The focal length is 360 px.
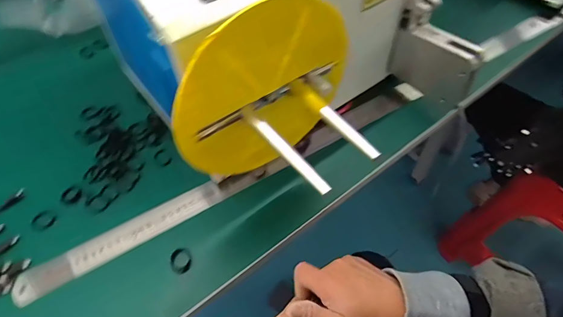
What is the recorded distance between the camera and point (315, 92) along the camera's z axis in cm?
35.9

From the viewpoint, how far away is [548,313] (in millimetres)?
312

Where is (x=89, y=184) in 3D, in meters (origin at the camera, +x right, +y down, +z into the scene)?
(-0.264, 0.036, 0.500)

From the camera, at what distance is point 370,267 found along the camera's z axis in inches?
14.12

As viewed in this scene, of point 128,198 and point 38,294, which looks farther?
point 128,198

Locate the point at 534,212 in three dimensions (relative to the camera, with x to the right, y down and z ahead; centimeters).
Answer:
(57.2, 12.1, 82.2)

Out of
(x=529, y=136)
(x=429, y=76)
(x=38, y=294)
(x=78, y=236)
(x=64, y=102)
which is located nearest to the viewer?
(x=38, y=294)

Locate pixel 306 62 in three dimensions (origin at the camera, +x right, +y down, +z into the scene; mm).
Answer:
(25, -95, 360)

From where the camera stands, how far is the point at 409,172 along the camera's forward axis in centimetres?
139.0

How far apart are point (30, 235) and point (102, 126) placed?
18.2 centimetres

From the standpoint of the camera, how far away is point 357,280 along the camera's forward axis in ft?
1.091

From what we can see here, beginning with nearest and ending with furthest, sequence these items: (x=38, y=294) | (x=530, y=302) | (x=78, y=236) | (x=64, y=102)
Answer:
1. (x=530, y=302)
2. (x=38, y=294)
3. (x=78, y=236)
4. (x=64, y=102)

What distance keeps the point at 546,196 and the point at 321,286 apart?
67.6 centimetres

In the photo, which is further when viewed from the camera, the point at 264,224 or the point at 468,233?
the point at 468,233

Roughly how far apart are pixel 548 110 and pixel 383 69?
43.2 centimetres

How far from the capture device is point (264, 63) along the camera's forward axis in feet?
1.061

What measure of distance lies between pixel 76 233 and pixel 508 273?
0.492 metres

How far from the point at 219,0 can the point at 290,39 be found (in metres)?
0.072

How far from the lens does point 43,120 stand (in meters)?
0.620

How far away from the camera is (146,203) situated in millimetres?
501

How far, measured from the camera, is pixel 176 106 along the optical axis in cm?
29.5

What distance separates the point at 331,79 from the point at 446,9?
875 millimetres

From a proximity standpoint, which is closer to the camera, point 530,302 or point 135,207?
point 530,302
